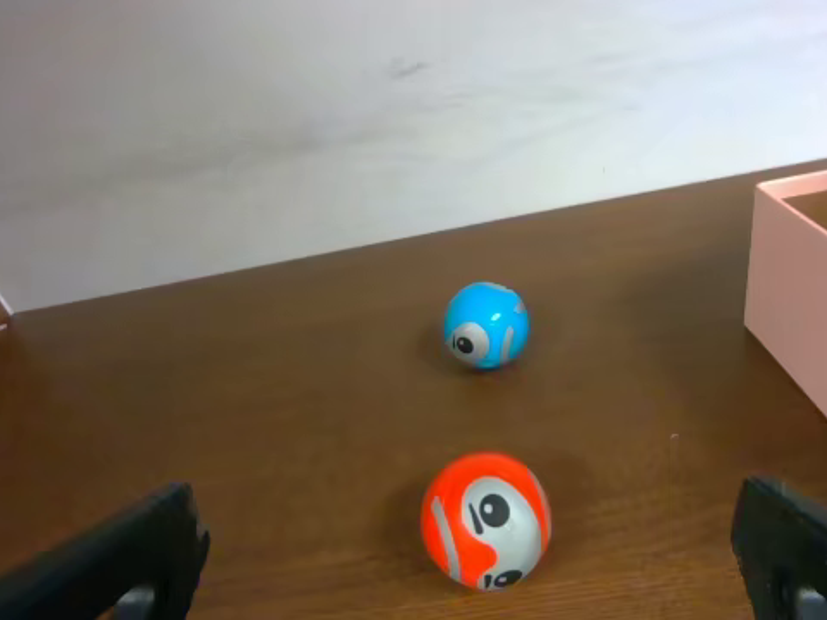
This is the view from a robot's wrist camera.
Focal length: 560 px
[request] If the gripper picked up the blue ball located at 485,317, would it bring it closer to the camera or farther from the camera to place it at the orange ball located at 485,524?
Options: farther | closer
[reply] closer
[request] Which way, up or down in the image, would the orange ball located at 485,524 have to slide to end up at the blue ball located at 485,317?
Options: down | up
[reply] up
